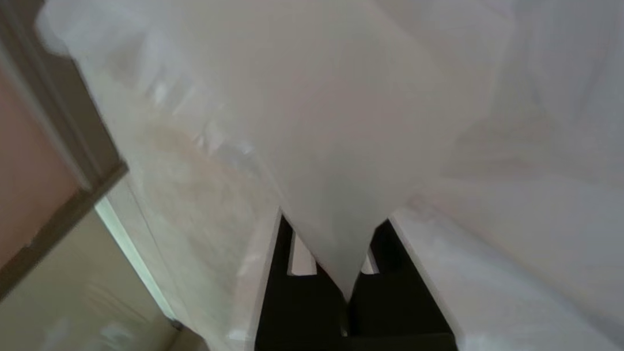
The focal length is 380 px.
In the depth comparison of pixel 50,74 and pixel 607,280, the closer one is pixel 607,280.
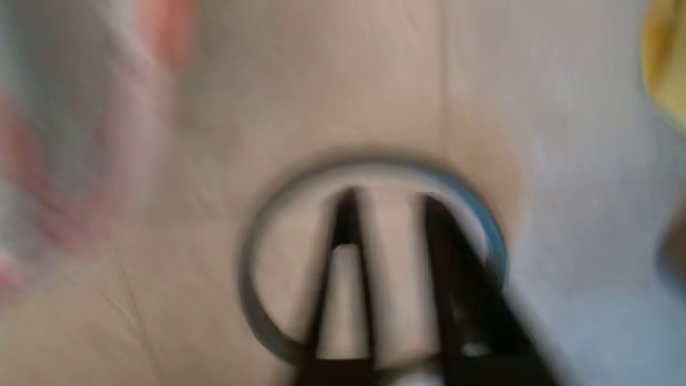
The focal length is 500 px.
In the depth comparison of pixel 497,227 and pixel 246,51, the closer one is pixel 246,51.
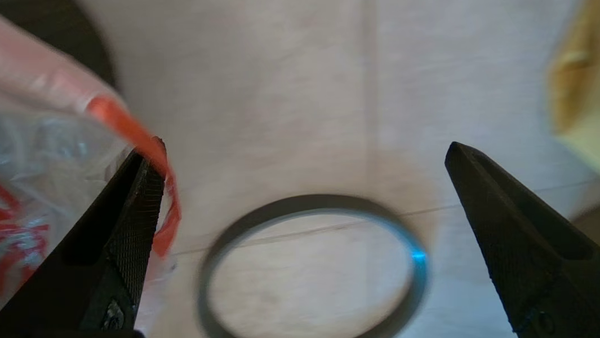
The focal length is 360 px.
In the depth comparison of pixel 490,70 and pixel 334,248, the closer one is pixel 490,70.
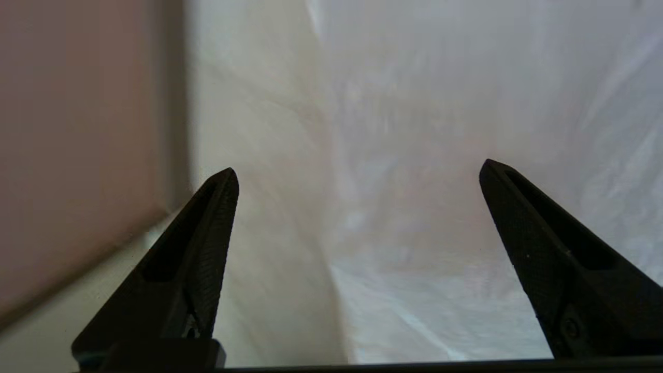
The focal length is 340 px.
In the depth comparison of pixel 293,206 and pixel 85,91, the closer one is pixel 85,91.
